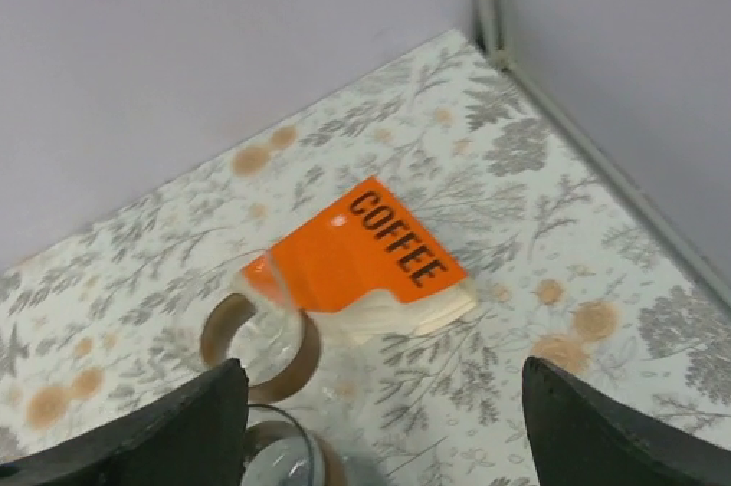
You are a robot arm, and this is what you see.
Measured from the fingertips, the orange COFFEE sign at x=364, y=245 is 27 centimetres away.
